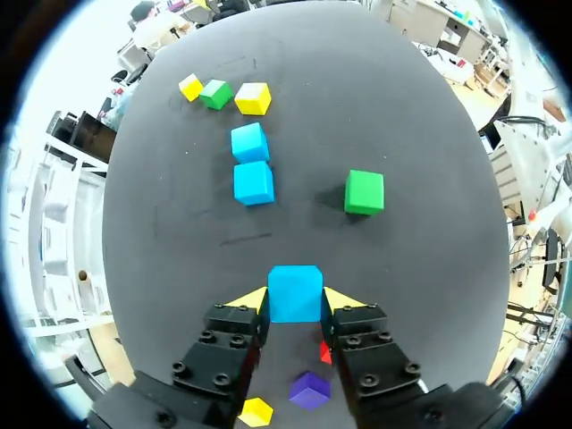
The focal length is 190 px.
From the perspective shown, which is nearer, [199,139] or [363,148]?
[363,148]

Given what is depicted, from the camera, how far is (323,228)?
0.570 ft

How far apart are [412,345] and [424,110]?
298 mm

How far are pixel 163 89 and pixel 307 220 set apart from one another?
1.296 ft

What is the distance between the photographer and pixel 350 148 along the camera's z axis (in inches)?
7.21

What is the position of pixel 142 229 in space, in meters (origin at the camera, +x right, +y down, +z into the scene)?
(-0.209, 0.014, 0.196)

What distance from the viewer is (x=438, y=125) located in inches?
6.98

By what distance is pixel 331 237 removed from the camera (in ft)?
0.564

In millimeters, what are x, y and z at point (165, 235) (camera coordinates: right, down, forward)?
(-157, 20, 190)

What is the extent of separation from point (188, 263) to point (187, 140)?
15.9cm

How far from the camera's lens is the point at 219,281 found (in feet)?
0.576

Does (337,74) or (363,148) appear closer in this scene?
(363,148)

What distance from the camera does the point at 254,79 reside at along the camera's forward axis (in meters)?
0.215

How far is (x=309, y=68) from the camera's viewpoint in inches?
8.22

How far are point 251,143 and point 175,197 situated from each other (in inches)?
4.70

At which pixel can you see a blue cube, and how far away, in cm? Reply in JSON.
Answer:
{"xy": [295, 288], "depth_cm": 10.1}

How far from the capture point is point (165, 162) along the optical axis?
0.680 ft
